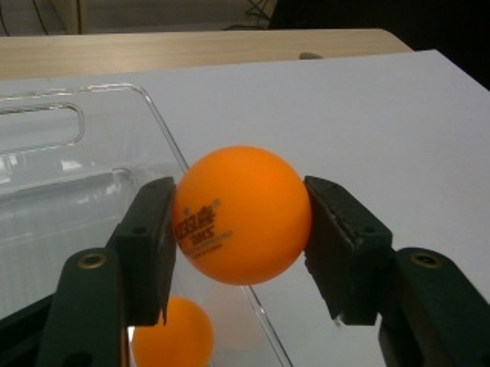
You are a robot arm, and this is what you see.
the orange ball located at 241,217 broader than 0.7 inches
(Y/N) Y
